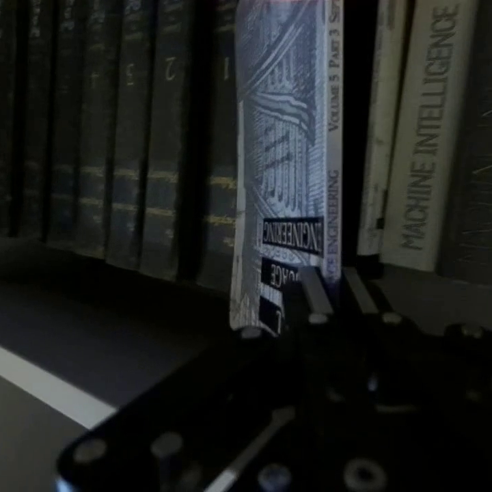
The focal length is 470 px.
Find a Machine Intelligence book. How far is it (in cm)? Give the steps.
Location: (428, 137)
Edge pixels: (398, 128), (456, 136)
Apparent span = √((456 - 398)² + (136 - 128)²) = 59 px
Actual span ≈ 3.9 cm
Distance = focal length · actual span / apparent span = 470 · 3.9 / 59 = 31.1 cm
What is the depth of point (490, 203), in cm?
28.8
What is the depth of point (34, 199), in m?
0.471
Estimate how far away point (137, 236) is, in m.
0.372
